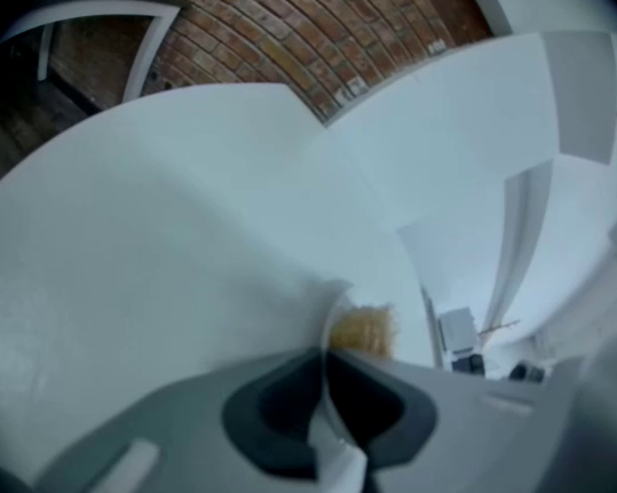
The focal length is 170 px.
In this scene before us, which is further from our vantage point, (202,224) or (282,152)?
(282,152)

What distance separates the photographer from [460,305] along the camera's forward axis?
125.4cm

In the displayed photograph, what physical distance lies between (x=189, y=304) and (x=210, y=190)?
0.219 feet

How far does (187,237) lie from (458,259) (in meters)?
1.262

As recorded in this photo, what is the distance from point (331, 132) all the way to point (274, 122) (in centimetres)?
26.7

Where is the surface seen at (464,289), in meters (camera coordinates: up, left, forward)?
(-0.333, -1.266, 1.063)

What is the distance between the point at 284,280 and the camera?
11.4 cm

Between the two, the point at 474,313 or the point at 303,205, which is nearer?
the point at 303,205

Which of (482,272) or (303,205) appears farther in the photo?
(482,272)

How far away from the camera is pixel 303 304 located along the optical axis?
0.118 m

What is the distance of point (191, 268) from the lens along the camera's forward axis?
2.88 inches

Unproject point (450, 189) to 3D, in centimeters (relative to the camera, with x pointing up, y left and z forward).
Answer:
(19.0, -43.6, 43.0)

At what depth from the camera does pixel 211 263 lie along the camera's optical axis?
81mm

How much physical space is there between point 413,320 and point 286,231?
0.410 metres

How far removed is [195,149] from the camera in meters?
0.097

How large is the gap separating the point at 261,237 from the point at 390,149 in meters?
0.454

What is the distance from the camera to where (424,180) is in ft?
1.428

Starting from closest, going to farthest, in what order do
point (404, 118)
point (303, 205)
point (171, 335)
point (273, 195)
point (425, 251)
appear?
point (171, 335)
point (273, 195)
point (303, 205)
point (404, 118)
point (425, 251)

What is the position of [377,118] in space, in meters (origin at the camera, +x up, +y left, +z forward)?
(0.318, -0.160, 0.355)

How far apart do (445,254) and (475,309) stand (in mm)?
1227

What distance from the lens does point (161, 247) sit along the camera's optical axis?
66 mm

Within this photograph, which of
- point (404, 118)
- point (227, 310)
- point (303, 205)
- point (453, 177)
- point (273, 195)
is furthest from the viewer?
point (453, 177)

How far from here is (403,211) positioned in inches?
20.56
